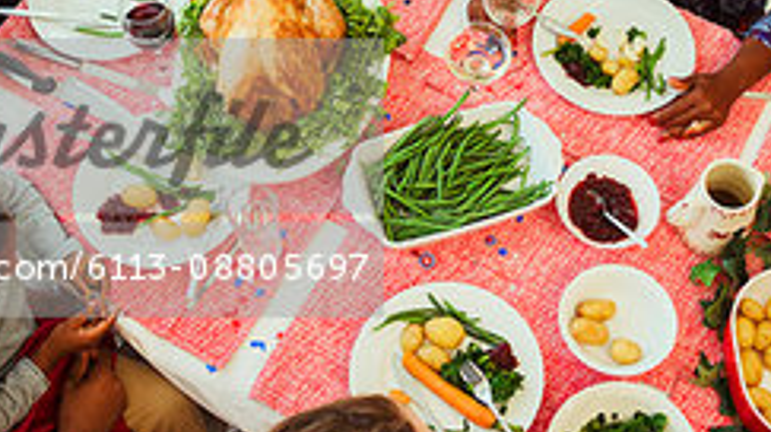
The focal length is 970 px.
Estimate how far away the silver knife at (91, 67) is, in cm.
196.1
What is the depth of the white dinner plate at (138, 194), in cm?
177.4
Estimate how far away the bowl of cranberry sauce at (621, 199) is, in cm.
187.3
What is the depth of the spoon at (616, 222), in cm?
182.4
